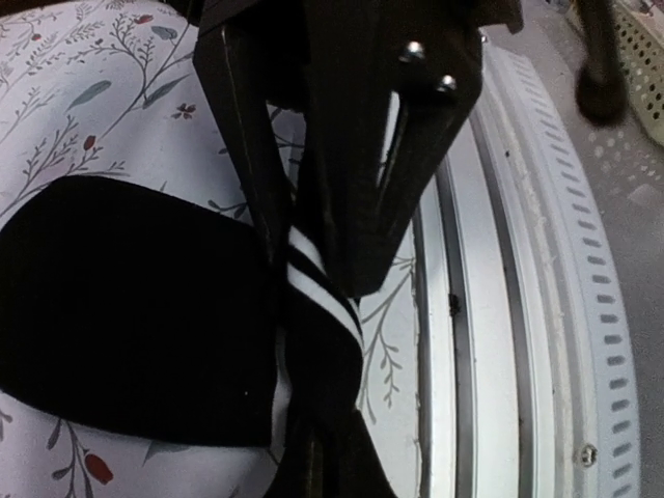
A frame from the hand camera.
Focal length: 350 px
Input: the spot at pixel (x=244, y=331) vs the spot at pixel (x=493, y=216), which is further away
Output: the spot at pixel (x=493, y=216)
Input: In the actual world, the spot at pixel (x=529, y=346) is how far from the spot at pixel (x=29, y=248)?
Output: 7.5 in
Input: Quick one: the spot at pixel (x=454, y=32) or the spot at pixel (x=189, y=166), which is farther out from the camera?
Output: the spot at pixel (x=189, y=166)
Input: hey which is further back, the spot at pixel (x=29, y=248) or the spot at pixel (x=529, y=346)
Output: the spot at pixel (x=529, y=346)
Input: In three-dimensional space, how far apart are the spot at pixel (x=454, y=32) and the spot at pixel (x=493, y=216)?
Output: 3.7 in
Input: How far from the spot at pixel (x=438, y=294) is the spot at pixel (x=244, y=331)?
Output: 2.8 in
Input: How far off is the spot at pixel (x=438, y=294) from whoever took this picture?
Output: 5.0 in
